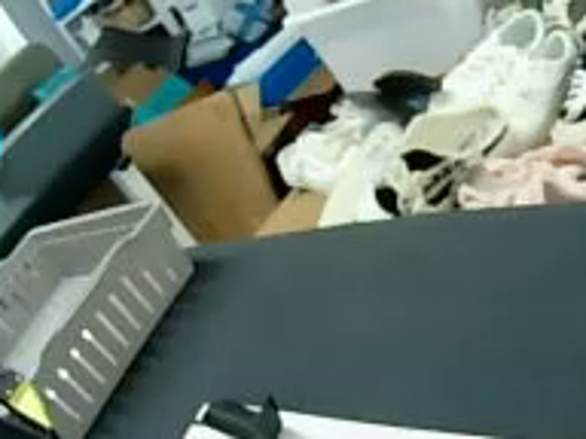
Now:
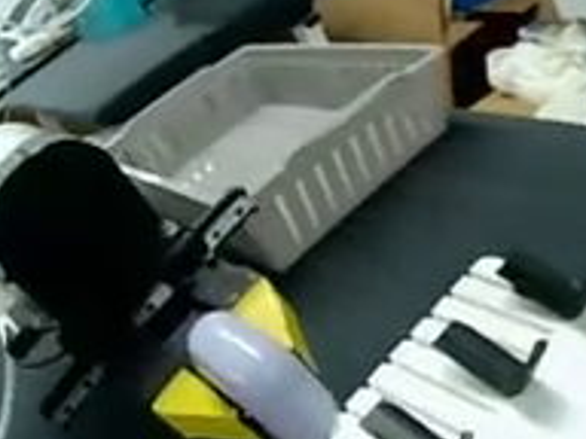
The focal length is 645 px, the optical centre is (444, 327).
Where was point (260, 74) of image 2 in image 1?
[48, 253]
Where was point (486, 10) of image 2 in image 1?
[295, 99]
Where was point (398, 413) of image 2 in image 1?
out of view
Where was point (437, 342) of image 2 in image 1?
out of view
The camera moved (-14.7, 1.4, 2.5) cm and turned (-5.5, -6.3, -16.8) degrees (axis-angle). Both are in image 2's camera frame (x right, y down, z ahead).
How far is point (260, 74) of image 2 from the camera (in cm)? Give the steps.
In image 1: (48, 253)
Lens distortion: too large to triangulate
Estimated depth ≈ 72.2 cm
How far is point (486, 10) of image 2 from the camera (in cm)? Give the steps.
In image 1: (295, 99)
Lens distortion: too large to triangulate
Estimated depth ≈ 196.1 cm
